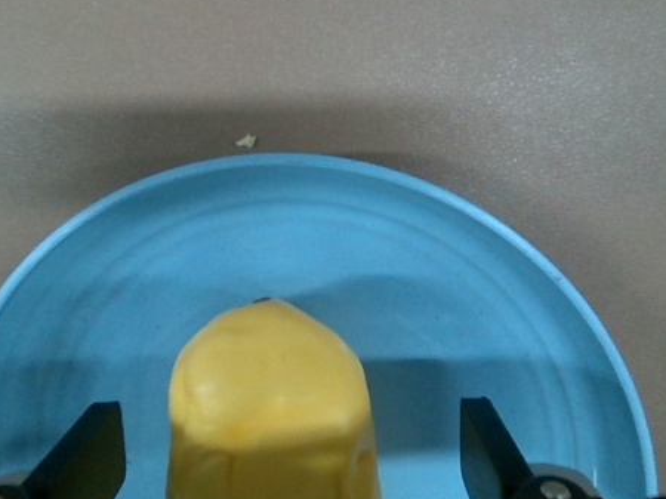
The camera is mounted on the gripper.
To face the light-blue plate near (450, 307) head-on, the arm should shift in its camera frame up.
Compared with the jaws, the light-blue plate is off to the right.
